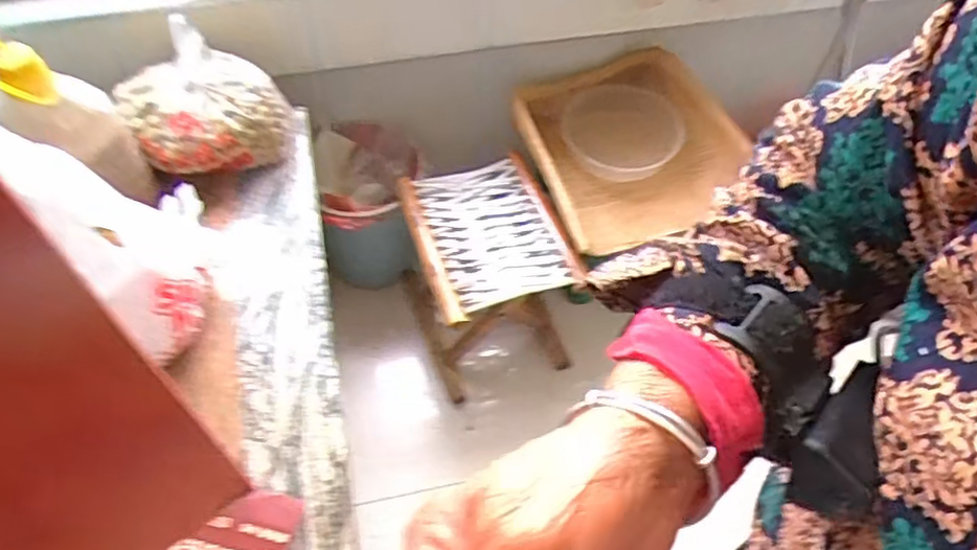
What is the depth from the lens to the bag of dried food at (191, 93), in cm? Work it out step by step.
Edges: (143, 68), (269, 165)
Real size across the line of sight ≈ 21.9 cm
Size in pixels = √((269 - 143)² + (165 - 68)²) = 159 px
Focal length ≈ 680 px
Depth = focal length × real size / size in pixels = 680 × 21.9 / 159 = 93.7 cm
